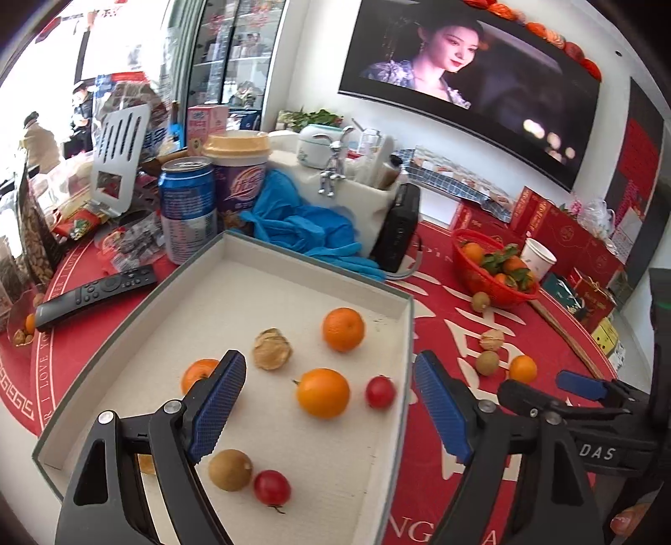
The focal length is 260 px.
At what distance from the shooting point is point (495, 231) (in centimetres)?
117.5

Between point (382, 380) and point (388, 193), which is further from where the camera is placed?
point (388, 193)

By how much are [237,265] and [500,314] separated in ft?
1.156

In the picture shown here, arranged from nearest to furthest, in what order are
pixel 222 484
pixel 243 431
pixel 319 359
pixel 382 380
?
1. pixel 222 484
2. pixel 243 431
3. pixel 382 380
4. pixel 319 359

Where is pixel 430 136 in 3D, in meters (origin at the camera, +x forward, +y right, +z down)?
(1.480, 0.709, -1.046)

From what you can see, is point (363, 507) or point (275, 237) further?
point (275, 237)

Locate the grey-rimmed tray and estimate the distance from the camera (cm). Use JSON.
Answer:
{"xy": [409, 335], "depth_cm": 20.2}

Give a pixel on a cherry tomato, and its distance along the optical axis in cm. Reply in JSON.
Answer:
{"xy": [381, 392], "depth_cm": 17.0}

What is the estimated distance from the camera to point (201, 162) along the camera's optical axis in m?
0.212

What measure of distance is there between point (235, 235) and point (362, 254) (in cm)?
15.2

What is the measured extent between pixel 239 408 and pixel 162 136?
39.9 centimetres

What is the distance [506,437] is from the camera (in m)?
0.053

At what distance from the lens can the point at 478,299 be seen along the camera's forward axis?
11.37 inches

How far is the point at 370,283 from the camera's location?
0.804ft

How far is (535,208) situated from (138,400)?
5.673 feet

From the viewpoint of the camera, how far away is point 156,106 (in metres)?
0.233

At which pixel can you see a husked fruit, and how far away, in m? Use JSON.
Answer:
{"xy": [271, 349], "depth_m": 0.175}

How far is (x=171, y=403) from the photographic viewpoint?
7.0cm

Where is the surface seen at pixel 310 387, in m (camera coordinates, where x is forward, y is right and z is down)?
(0.152, -0.012, 0.063)

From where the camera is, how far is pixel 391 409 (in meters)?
0.166
